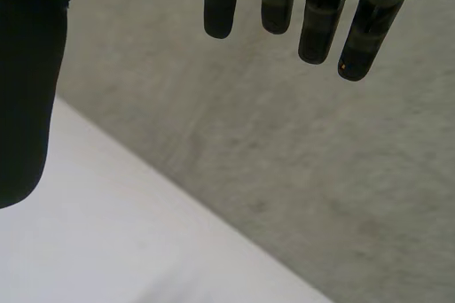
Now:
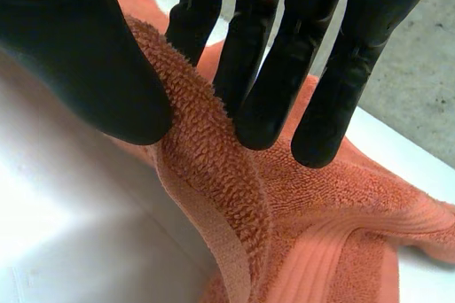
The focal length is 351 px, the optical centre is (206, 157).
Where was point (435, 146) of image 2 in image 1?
[259, 239]
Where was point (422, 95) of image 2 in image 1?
[247, 198]
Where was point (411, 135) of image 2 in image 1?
[242, 230]
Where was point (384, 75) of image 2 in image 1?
[219, 180]
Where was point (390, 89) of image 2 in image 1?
[224, 191]
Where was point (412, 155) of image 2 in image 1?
[238, 251]
